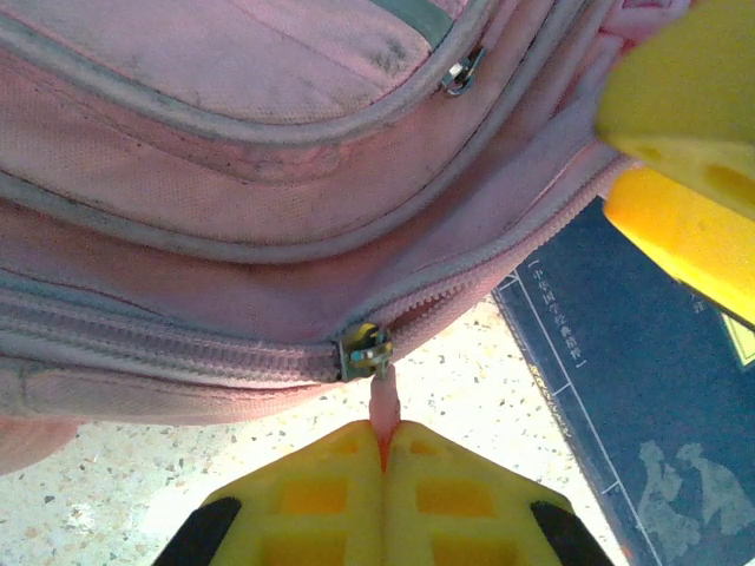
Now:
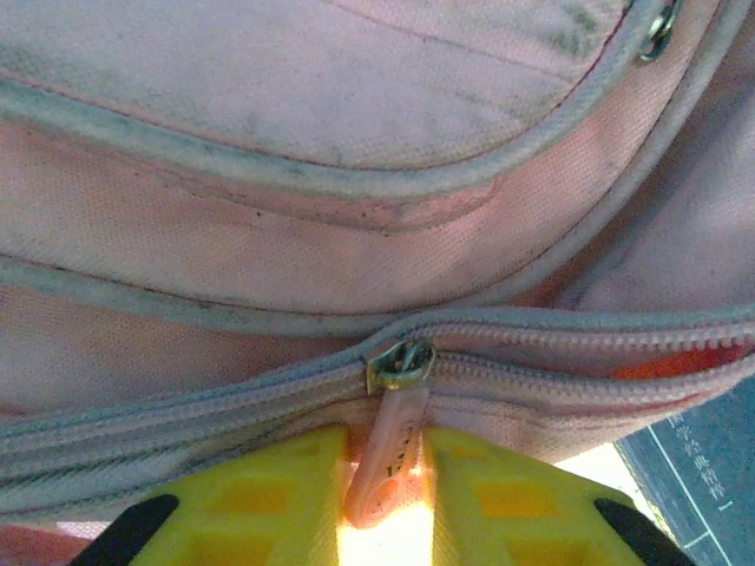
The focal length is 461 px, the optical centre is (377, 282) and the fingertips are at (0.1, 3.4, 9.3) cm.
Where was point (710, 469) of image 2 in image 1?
[571, 336]
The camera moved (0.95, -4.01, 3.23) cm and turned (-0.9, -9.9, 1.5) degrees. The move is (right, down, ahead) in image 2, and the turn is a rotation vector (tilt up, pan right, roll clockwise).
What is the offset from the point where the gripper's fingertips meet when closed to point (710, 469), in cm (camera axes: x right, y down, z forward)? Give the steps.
In image 1: (571, 336)
Lens distortion: small
With the camera's turn undone = (571, 336) rotated by (0.9, 9.9, -1.5) degrees = (674, 327)
Shift in y = 327 - 469 = -142 px
Pixels from centre = 327 - 282 = 45 px
Depth = (focal length * move down - pixels from centre * move ahead) / shift = (461 * (-4.01) - 45 * 3.23) / (-142) = (-1848.61 - 145.35) / (-142) = -1993.96 / (-142) = 14.0 cm
Right of the camera = (x - centre x) * depth / focal length = (710 - 377) * 14.0 / 461 = 10.1 cm
Down from the camera = (y - centre y) * depth / focal length = (469 - 282) * 14.0 / 461 = 5.7 cm
From the fingertips = (right, down, depth) - fingertips = (10.1, 5.7, 14.0) - (0.1, 3.4, 9.3) = (10.0, 2.3, 4.7) cm
Between the fingers? no
